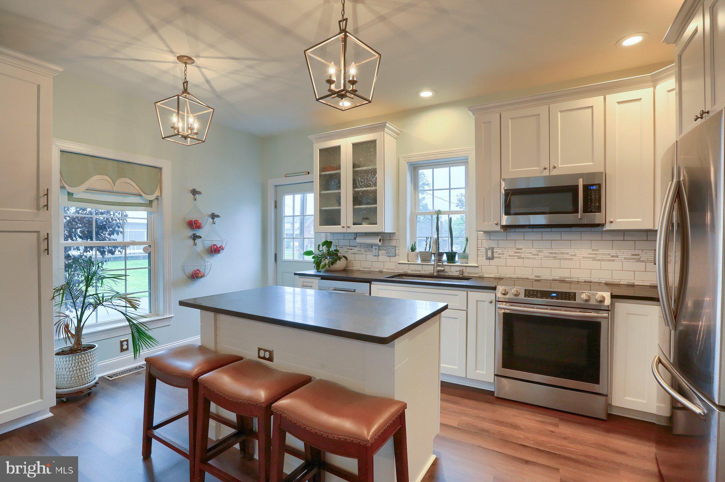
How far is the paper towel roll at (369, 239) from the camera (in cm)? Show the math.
Edges: (355, 239), (382, 240)
True span ≈ 30.9 cm
Span in the image = √((382 - 355)² + (240 - 239)²) = 27 px
Focal length ≈ 360 px
Depth = focal length · true span / span in the image = 360 · 30.9 / 27 = 412.0 cm
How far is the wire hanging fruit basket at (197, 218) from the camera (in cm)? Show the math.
Edges: (193, 201), (196, 231)
True span ≈ 34.4 cm
Span in the image = √((196 - 193)² + (231 - 201)²) = 30 px
Depth = focal length · true span / span in the image = 360 · 34.4 / 30 = 412.8 cm
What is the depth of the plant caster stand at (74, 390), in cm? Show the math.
Edges: (55, 396), (97, 384)
True span ≈ 34.1 cm
Span in the image = √((97 - 55)² + (396 - 384)²) = 44 px
Depth = focal length · true span / span in the image = 360 · 34.1 / 44 = 279.0 cm
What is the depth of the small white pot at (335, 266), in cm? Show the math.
Edges: (326, 270), (346, 258)
True span ≈ 27.3 cm
Span in the image = √((346 - 326)² + (270 - 258)²) = 23 px
Depth = focal length · true span / span in the image = 360 · 27.3 / 23 = 427.3 cm
